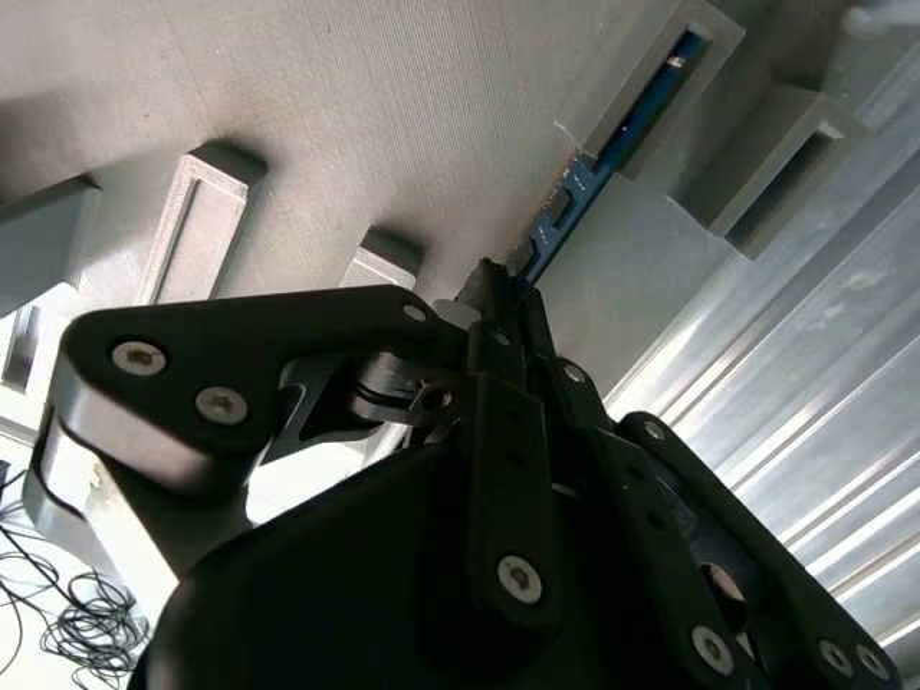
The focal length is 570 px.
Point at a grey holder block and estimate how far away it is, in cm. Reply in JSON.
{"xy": [781, 154], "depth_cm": 12.2}
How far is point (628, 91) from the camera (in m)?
0.117
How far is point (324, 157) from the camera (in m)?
0.148
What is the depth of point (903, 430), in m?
0.195
